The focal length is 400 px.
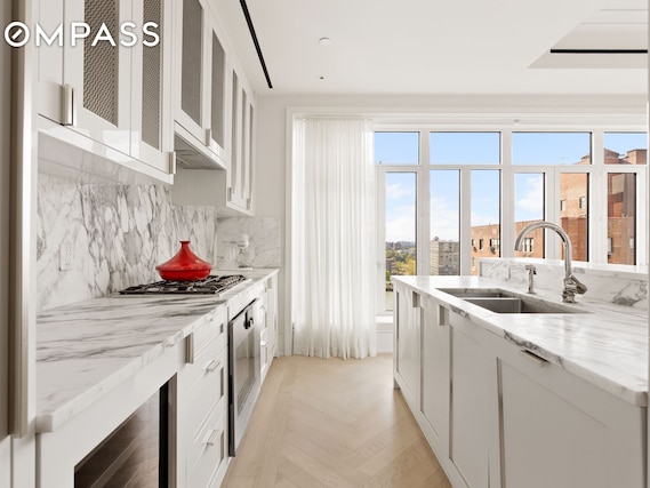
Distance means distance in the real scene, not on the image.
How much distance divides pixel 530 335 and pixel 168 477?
1.11 meters

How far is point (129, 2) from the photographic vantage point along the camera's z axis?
128cm

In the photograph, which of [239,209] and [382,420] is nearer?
[382,420]

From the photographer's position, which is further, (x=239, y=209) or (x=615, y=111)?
(x=615, y=111)

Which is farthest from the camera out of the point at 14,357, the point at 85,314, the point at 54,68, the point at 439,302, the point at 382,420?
the point at 382,420

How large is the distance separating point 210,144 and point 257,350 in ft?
4.29

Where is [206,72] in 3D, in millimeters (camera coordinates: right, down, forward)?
(-643, -926, 2138)

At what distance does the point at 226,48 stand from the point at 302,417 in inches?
98.4

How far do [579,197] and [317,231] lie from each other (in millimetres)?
3050

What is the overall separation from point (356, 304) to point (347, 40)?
2394 mm

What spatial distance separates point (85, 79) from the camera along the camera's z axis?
1040mm

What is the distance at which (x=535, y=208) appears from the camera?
455 centimetres

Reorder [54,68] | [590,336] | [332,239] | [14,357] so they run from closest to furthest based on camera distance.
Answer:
[14,357] < [54,68] < [590,336] < [332,239]

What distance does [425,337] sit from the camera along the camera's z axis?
214cm

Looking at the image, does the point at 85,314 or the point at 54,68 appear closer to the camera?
the point at 54,68

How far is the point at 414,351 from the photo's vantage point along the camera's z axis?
240 cm

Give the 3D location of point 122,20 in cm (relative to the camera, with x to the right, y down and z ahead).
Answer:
(-64, -70, 124)

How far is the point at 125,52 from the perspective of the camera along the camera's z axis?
125 cm

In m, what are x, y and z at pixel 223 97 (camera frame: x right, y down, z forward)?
(-0.66, -0.94, 2.55)

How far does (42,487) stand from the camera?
60cm

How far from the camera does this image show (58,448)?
0.64 meters

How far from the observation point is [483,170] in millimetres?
4509

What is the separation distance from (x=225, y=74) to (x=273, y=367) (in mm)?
2465
